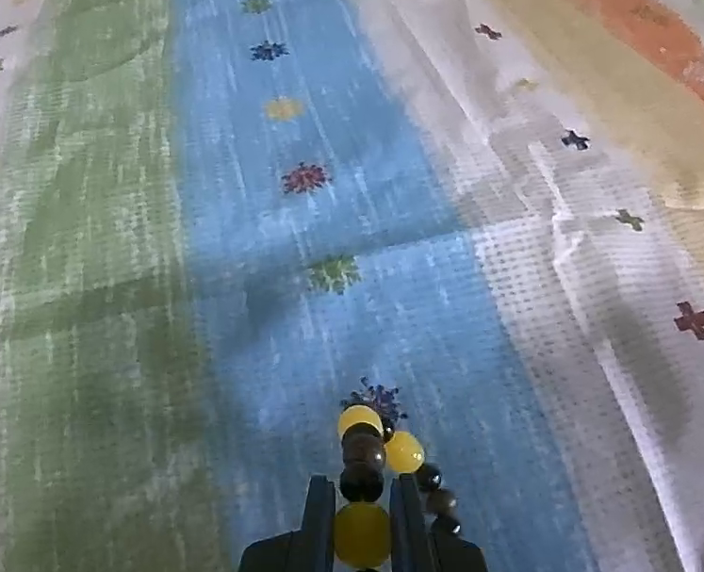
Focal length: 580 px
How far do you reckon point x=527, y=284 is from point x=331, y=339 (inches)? 3.3 inches
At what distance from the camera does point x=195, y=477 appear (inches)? 7.2 inches
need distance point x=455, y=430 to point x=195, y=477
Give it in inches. 3.6 inches
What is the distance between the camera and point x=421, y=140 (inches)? 11.1 inches
